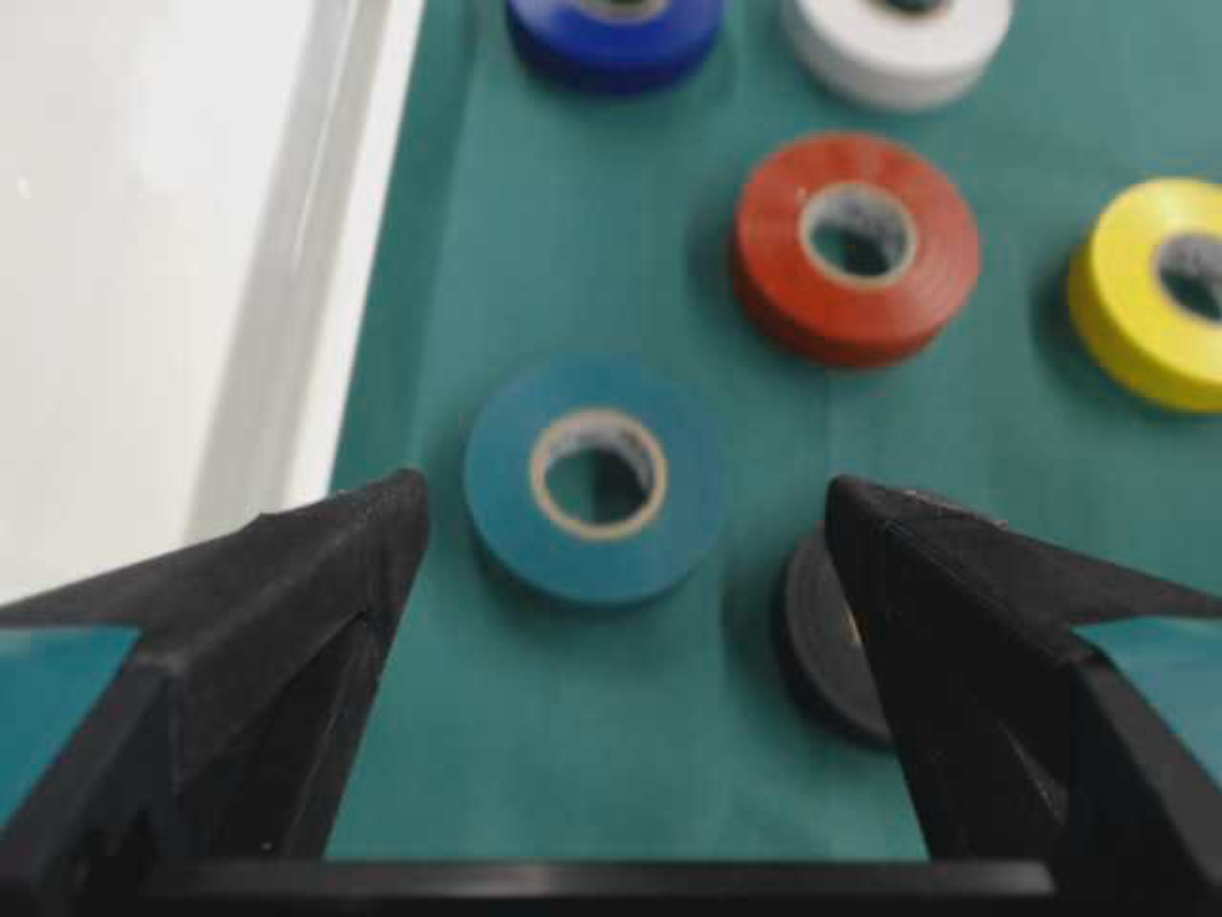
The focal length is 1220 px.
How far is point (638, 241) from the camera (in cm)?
37.9
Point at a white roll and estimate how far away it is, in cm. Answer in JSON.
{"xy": [892, 58], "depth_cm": 39.7}
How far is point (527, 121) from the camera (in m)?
0.394
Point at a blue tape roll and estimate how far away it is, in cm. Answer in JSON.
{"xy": [566, 405], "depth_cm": 33.4}
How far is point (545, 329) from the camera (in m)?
0.362
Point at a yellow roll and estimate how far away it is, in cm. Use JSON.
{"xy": [1159, 348], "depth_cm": 36.3}
